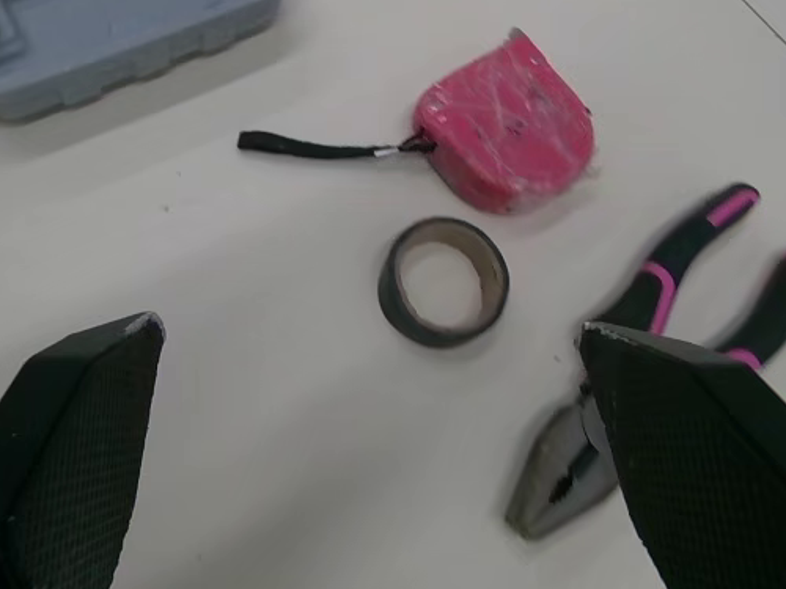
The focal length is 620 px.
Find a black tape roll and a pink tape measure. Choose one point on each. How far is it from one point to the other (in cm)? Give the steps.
Black tape roll: at (450, 233), depth: about 20.5 cm
Pink tape measure: at (503, 128), depth: about 21.1 cm
Difference across the image: about 4.2 cm
Depth difference = 21.1 - 20.5 = 0.6 cm
Total distance = sqrt(difference across the image^2 + depth difference^2) = sqrt(4.2^2 + 0.6^2) = 4.2 cm
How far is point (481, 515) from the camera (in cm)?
17.7
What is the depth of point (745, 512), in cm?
6.4
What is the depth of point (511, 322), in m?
0.201
